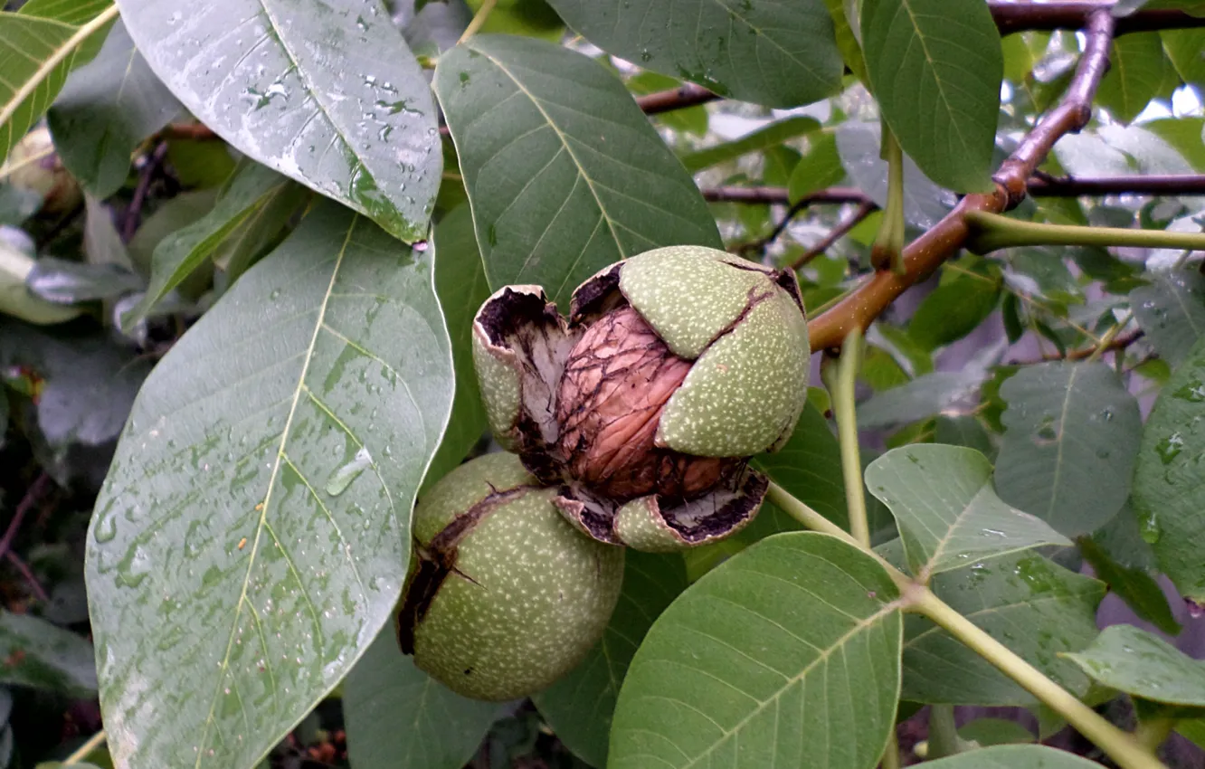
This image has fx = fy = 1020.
the green walnut husk at pixel (649,391) - width: 0.06m
line length the green stem at pixel (849,431) to the green walnut husk at pixel (649,391): 0.04m
camera-nearest of the thin twig at pixel (991,203) and the green stem at pixel (849,431): the green stem
